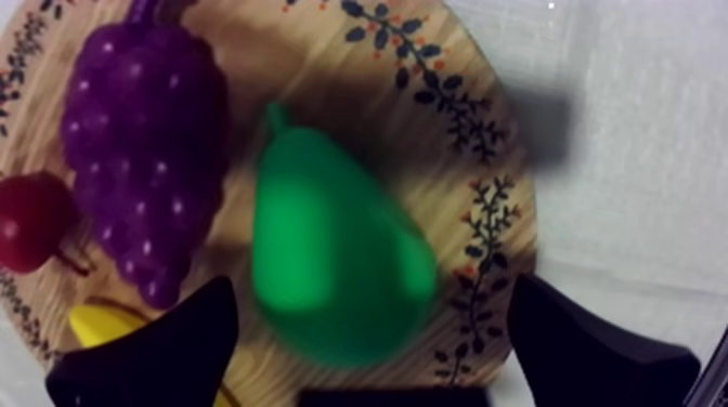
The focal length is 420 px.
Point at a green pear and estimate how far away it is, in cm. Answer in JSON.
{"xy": [336, 261], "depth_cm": 12.2}
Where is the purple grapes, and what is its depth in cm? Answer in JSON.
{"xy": [145, 162], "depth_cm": 12.8}
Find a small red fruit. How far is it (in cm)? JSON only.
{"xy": [33, 221], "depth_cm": 15.6}
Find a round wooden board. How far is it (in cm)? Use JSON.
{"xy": [325, 65], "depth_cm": 15.9}
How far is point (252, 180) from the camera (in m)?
0.178
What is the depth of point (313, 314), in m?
0.126
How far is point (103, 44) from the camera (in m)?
0.114
